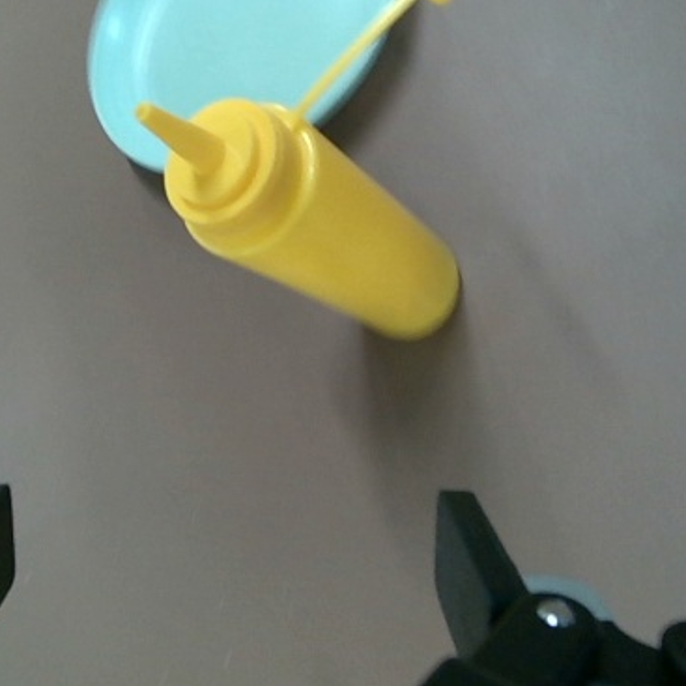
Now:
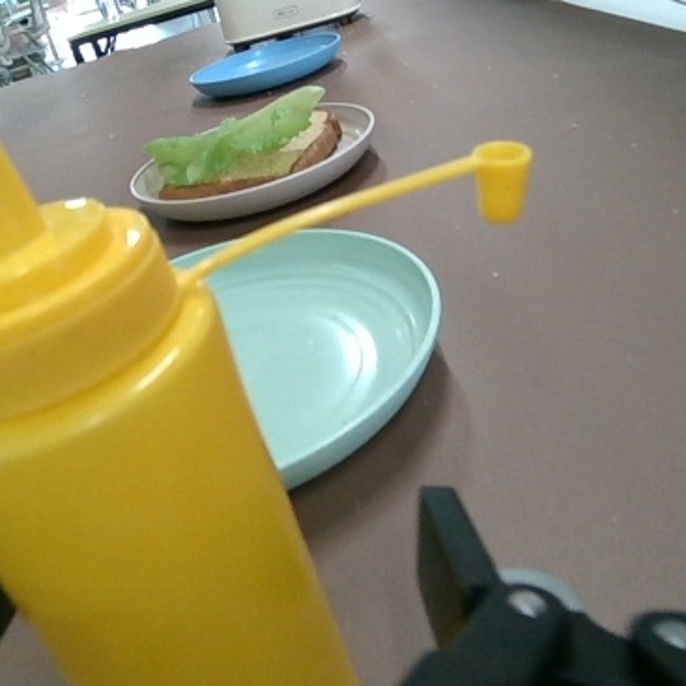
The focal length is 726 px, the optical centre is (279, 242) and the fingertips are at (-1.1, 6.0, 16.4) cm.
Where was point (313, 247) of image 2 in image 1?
out of view
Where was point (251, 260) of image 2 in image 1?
out of view
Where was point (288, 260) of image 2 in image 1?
out of view
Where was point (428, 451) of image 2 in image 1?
[418, 36]
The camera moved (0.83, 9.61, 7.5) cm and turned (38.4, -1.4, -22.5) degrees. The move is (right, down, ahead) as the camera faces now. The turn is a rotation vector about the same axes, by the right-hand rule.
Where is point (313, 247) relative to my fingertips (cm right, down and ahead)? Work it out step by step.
In image 1: out of view, so can't triangulate
Depth by eye ~ 38.8 cm
Right of the camera = (x - centre x) * depth / focal length = (313 - 279) * 38.8 / 726 = 1.8 cm
Down from the camera = (y - centre y) * depth / focal length = (247 - 242) * 38.8 / 726 = 0.3 cm
Offset = (right, down, depth) - fingertips = (1.8, 0.3, 38.8) - (-1.1, 6.0, 16.4) = (2.9, -5.7, 22.4) cm
Would the fingertips close on that exact spot? no
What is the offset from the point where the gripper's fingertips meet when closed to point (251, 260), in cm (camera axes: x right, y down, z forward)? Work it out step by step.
In image 1: out of view, so can't triangulate
Depth by eye ~ 40.0 cm
Right of the camera = (x - centre x) * depth / focal length = (251 - 279) * 40.0 / 726 = -1.5 cm
Down from the camera = (y - centre y) * depth / focal length = (260 - 242) * 40.0 / 726 = 1.0 cm
Offset = (right, down, depth) - fingertips = (-1.5, 1.0, 40.0) - (-1.1, 6.0, 16.4) = (-0.4, -5.0, 23.6) cm
Would the fingertips close on that exact spot? no
